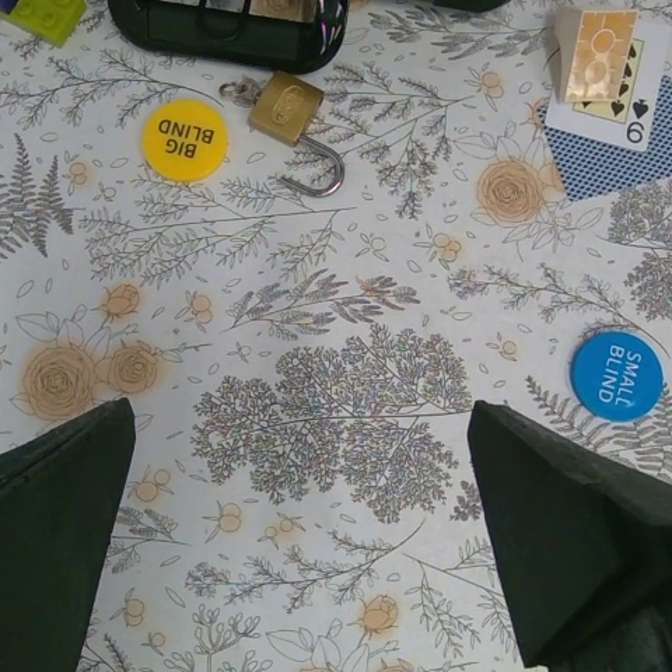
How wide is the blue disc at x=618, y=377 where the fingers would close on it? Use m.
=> about 0.051 m
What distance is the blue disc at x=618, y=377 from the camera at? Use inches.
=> about 13.1 in
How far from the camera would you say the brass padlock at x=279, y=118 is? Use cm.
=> about 34.6 cm
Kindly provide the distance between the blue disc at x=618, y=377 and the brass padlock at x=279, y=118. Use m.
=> about 0.240 m
